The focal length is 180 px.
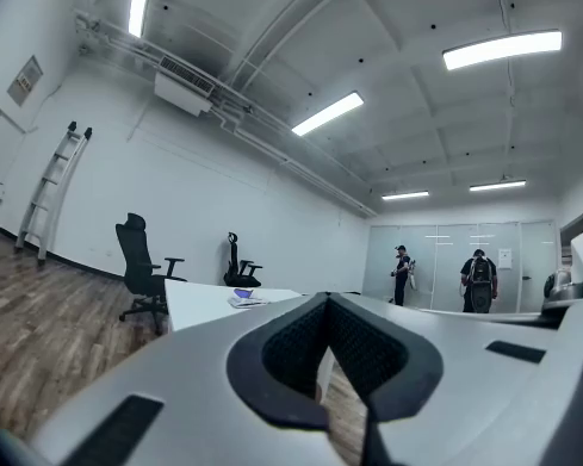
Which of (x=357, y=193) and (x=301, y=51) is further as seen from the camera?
(x=357, y=193)

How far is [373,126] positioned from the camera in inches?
113.87

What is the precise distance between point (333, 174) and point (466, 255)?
13.259 ft

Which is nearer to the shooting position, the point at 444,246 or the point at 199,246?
the point at 199,246

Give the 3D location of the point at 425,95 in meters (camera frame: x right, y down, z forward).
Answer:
(2.018, -2.128, 1.826)

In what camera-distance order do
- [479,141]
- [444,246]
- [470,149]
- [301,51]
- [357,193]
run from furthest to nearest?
[357,193] > [444,246] > [470,149] > [479,141] > [301,51]

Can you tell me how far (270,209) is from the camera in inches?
144.77

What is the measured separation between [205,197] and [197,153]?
76.5 cm

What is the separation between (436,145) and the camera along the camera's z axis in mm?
2739

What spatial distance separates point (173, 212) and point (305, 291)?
125.18 inches

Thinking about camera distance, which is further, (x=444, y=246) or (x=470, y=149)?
(x=444, y=246)

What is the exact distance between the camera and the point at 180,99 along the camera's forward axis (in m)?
2.17

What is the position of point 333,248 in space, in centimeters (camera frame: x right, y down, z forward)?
(111.7, 43.6, 480.5)

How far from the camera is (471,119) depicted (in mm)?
1778

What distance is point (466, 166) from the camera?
103.26 inches

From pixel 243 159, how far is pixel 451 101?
3838mm

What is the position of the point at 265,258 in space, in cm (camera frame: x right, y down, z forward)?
(-52.1, 49.7, 362.4)

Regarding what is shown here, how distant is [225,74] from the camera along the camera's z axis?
2.11 metres

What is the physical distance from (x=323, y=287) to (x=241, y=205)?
290.6 cm

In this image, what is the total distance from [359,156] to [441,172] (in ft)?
6.86

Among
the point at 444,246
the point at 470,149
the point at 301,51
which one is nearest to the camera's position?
the point at 301,51

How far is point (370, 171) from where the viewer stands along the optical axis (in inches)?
179.75

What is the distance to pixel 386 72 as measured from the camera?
168.7 cm
